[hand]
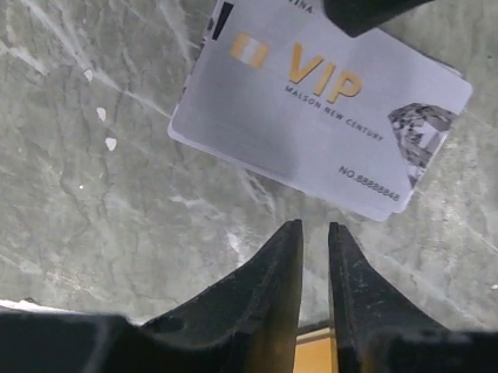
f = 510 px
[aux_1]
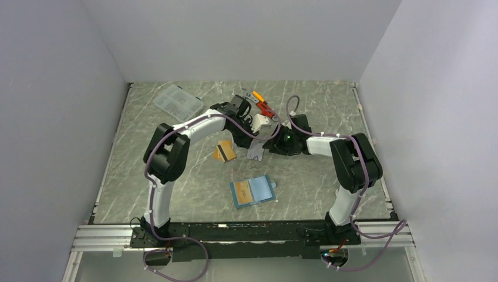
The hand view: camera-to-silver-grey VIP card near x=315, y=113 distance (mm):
176
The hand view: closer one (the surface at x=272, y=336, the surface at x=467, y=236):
surface at x=272, y=336
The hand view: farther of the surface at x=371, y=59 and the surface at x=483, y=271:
surface at x=483, y=271
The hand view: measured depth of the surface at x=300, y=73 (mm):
171
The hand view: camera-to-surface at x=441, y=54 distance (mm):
170
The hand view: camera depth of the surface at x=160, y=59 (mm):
177
